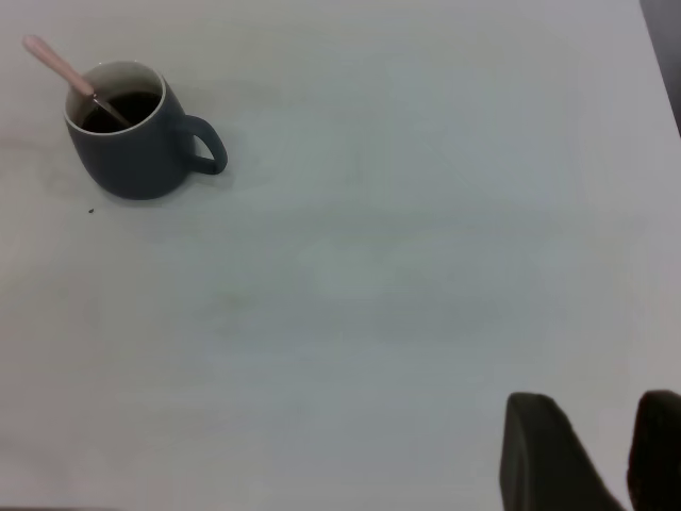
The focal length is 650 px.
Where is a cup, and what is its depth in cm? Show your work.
Pixel: (133, 144)
Opposite edges: (80, 158), (183, 107)
Size in the image = √((183 − 80)² + (158 − 107)²) = 115 px
Actual size ≈ 9.1 cm
Depth = focal length × actual size ÷ size in the image = 650 × 9.1 ÷ 115 = 51.4 cm
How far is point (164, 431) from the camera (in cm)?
46.8
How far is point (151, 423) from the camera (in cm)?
47.1
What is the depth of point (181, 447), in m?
0.462
